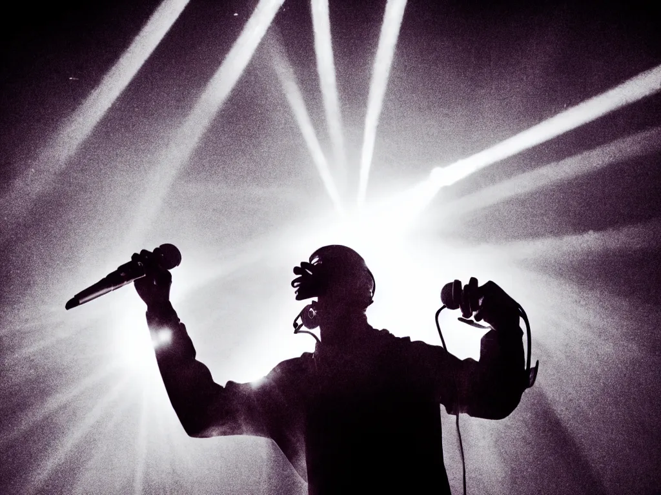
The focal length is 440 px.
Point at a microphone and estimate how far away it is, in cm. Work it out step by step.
Position in the image: (128, 274)
Edge pixels: (64, 306), (177, 249)
Size in the image = sqrt((177 - 64)^2 + (306 - 249)^2) = 127 px
True size ≈ 26.0 cm
Depth = focal length * true size / size in the image = 440 * 26.0 / 127 = 90.1 cm
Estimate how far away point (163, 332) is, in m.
0.901
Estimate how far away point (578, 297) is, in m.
1.320
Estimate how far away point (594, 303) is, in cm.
129.6
